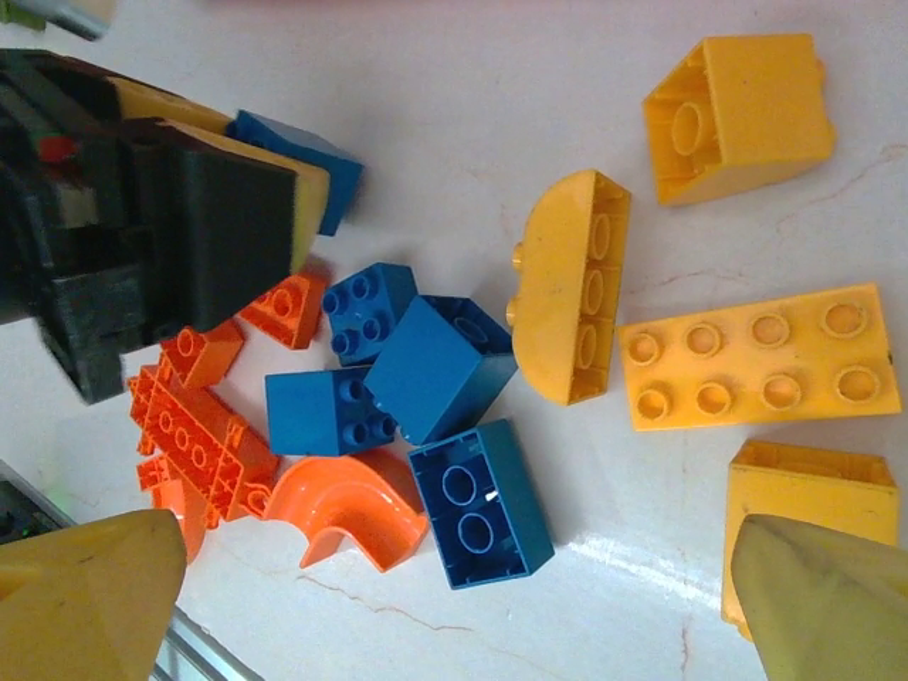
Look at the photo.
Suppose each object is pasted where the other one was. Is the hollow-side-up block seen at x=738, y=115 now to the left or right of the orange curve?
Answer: Left
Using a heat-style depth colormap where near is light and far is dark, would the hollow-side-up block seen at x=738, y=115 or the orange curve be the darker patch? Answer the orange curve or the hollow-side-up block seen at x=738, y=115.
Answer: The orange curve
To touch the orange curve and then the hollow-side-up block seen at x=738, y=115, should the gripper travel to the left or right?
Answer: Right
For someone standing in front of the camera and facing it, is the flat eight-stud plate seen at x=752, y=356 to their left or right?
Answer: Left
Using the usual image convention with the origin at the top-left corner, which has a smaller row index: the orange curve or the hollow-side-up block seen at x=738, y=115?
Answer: The hollow-side-up block
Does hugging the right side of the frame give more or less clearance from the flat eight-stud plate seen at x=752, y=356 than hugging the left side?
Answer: Less
